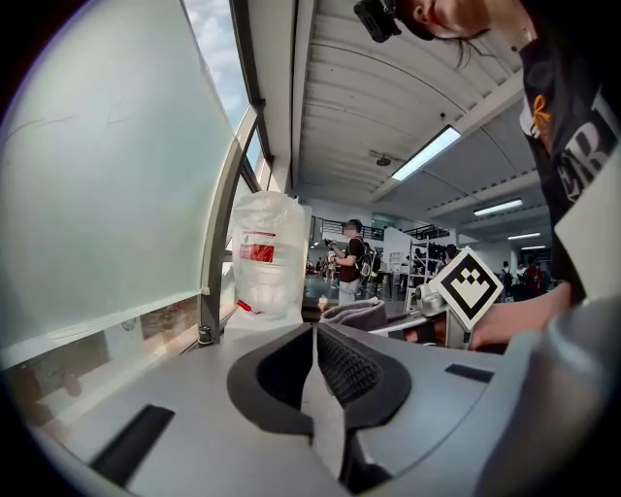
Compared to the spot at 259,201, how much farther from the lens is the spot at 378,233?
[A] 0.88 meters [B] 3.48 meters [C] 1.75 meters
B
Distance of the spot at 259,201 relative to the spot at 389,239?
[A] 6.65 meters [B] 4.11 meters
B
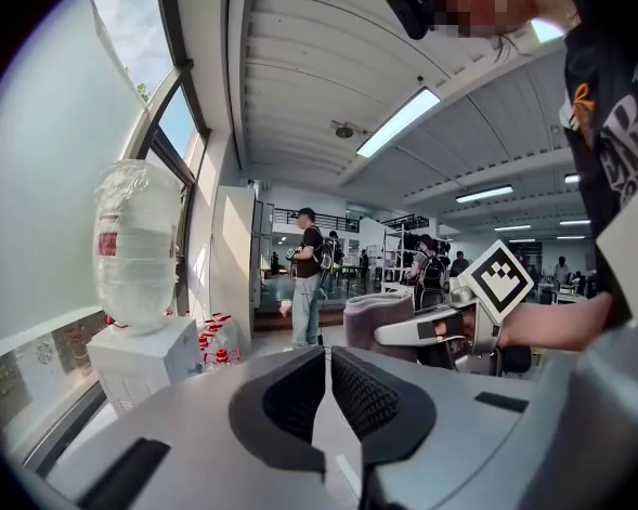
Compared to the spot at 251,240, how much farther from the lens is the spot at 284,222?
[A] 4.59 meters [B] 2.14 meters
B
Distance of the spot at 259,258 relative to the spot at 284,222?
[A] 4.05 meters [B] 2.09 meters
B
